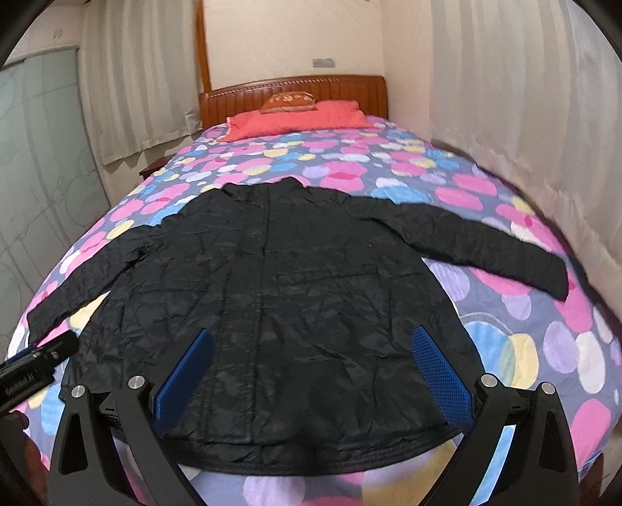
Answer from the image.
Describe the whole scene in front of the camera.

A black long-sleeved jacket is spread out on a bed with a colorful spotted cover. Red and orange pillows lie near a wooden headboard at the far end, and pale curtains hang on both sides of the room. Black gripper fingers with blue pads reach in from the bottom of the view.

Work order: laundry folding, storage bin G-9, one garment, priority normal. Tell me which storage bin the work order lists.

The work order lists storage bin G-9.

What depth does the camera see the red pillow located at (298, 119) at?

Relative to the camera, the red pillow located at (298, 119) sits at a depth of 1.352m.

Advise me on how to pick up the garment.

Pinch the fabric gently by an edge.

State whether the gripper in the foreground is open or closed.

The gripper is open.

